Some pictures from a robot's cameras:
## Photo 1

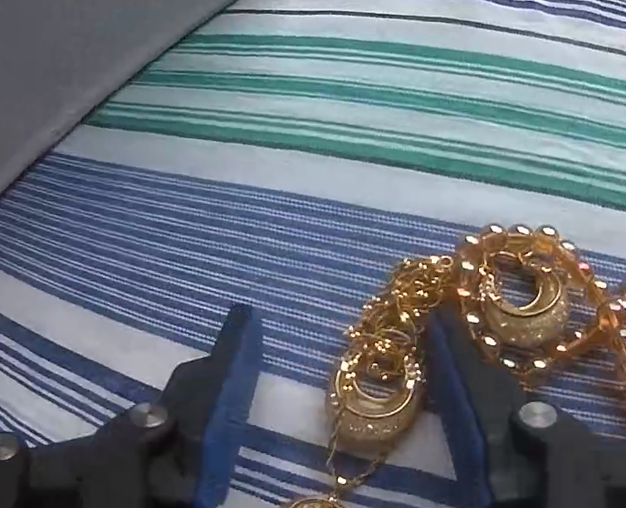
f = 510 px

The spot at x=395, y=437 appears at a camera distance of 11 cm.
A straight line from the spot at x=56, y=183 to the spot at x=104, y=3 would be 7 cm long.
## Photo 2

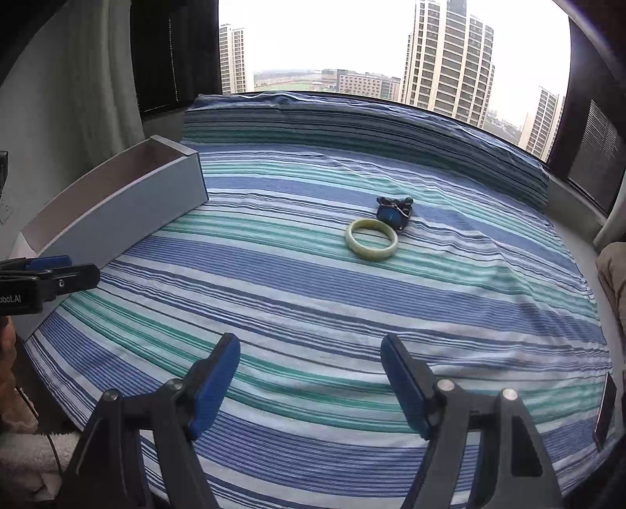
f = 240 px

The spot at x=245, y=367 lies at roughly 21 cm from the camera.
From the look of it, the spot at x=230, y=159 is 53 cm from the camera.
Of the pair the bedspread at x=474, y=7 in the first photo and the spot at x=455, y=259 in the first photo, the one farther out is the bedspread at x=474, y=7 in the first photo.
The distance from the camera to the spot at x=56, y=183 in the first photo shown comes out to 17 cm.
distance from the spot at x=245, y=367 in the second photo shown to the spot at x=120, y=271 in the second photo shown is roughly 26 cm
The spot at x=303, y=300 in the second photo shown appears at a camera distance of 27 cm.
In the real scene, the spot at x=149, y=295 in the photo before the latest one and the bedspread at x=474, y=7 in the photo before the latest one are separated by 14 cm, point to point.
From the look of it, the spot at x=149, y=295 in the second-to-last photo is 14 cm from the camera.
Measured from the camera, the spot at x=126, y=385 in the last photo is 18 cm away.
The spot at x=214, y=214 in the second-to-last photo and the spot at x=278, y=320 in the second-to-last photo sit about 4 cm from each other.
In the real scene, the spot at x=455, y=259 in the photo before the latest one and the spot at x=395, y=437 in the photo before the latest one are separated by 5 cm, point to point.
